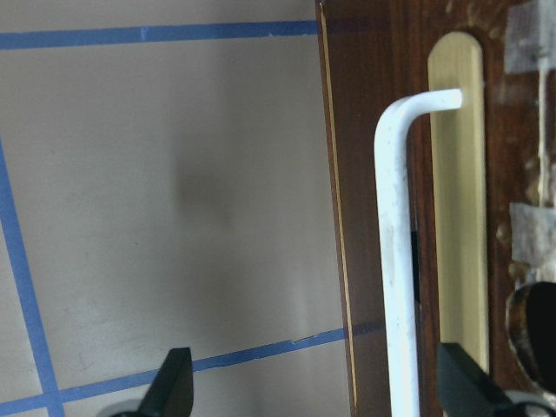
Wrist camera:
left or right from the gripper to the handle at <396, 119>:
right
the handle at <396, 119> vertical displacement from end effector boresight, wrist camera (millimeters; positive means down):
-92
